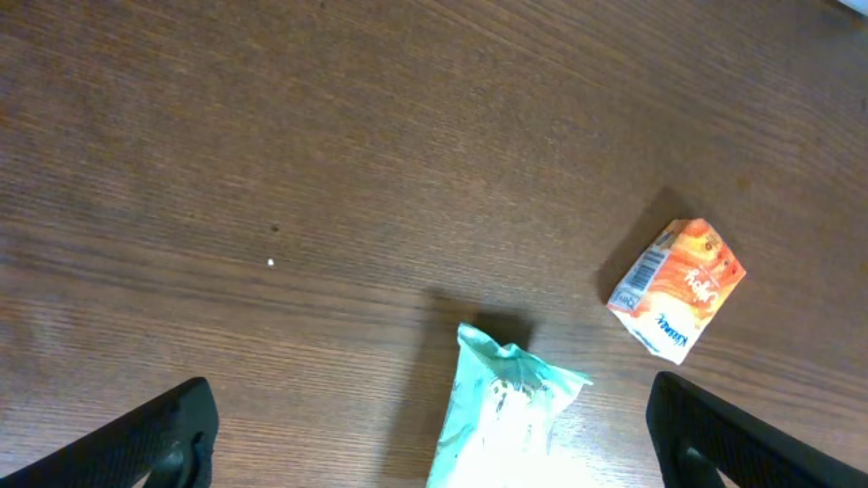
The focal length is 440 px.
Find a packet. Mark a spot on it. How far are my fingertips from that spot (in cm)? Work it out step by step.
Where the fingertips would meet: at (430, 400), depth ≈ 9.5 cm
Packet: at (682, 278), depth ≈ 25.7 cm
Ahead = object depth - fingertip depth = 25.7 - 9.5 = 16.2 cm
Right of the fingertips ≈ 14.7 cm
Down from the fingertips ≈ -1.4 cm
Straight-line distance = √(ahead² + right² + down²) = √(16.2² + 14.7² + (-1.4)²) = 21.9 cm
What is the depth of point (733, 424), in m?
0.073
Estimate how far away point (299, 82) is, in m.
0.205
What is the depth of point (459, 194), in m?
0.236
